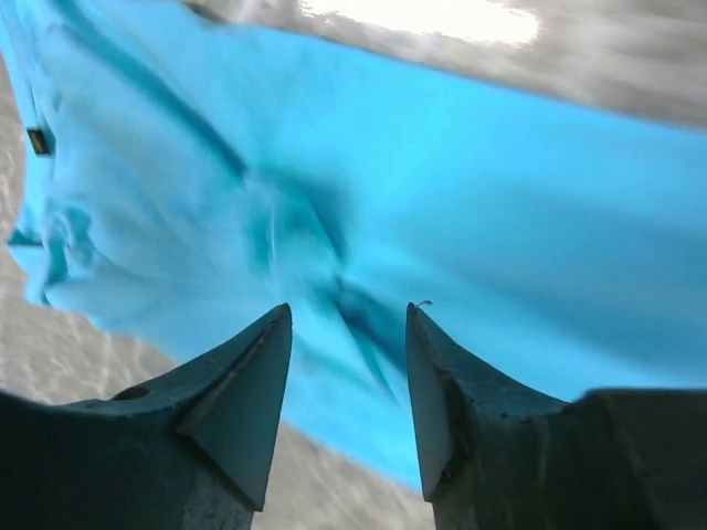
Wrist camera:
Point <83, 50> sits 21.6 centimeters from the camera.
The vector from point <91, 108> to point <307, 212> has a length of 13.7 centimeters.
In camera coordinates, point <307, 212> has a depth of 19.4 centimeters.
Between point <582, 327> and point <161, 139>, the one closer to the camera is point <582, 327>.
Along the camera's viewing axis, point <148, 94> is 20.9 centimeters out.
